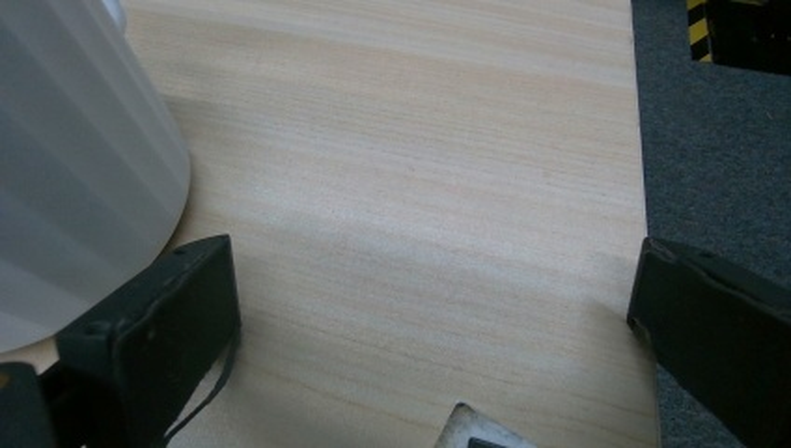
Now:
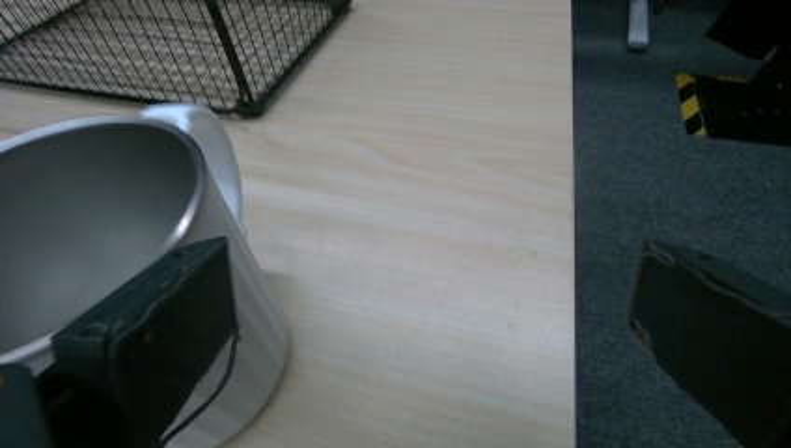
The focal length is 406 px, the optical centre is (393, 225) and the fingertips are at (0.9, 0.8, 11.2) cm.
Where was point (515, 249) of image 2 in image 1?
[550, 78]
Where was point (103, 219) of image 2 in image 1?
out of view
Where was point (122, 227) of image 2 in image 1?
out of view
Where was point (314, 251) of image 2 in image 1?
[247, 73]
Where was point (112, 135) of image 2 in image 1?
out of view
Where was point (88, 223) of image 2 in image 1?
out of view
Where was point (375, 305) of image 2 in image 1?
[337, 142]
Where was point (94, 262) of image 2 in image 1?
out of view
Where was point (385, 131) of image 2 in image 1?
out of view
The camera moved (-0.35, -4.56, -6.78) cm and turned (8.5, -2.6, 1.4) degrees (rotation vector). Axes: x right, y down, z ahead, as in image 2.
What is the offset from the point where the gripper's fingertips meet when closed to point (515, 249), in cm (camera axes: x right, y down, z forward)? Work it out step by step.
In image 1: (550, 78)
Lens distortion: small
Corrected for the turn = (550, 78) rotated by (-8.5, 2.6, -1.4) degrees = (562, 137)
Disparity in y = 137 - 249 = -112 px
Pixels from centre = 137 - 225 = -88 px
Depth = (focal length * move down - pixels from centre * move ahead) / disparity = (406 * (-4.56) - (-88) * (-6.78)) / (-112) = (-1851.36 - 596.64) / (-112) = -2448 / (-112) = 21.9 cm
Right of the camera = (x - centre x) * depth / focal length = (515 - 393) * 21.9 / 406 = 6.6 cm
Down from the camera = (y - centre y) * depth / focal length = (249 - 225) * 21.9 / 406 = 1.3 cm
Offset = (right, down, depth) - fingertips = (6.6, 1.3, 21.9) - (0.9, 0.8, 11.2) = (5.7, 0.5, 10.7) cm
Would closing now pinch that exact spot? no
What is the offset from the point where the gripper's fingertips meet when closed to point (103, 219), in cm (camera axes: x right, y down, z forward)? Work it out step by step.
In image 1: out of view, so can't triangulate
Estimated depth: about 15.0 cm
Right of the camera = (x - centre x) * depth / focal length = (103 - 393) * 15.0 / 406 = -10.7 cm
Down from the camera = (y - centre y) * depth / focal length = (219 - 225) * 15.0 / 406 = -0.2 cm
Offset = (right, down, depth) - fingertips = (-10.7, -0.2, 15.0) - (0.9, 0.8, 11.2) = (-11.6, -1.0, 3.8) cm
Would closing now pinch that exact spot? no
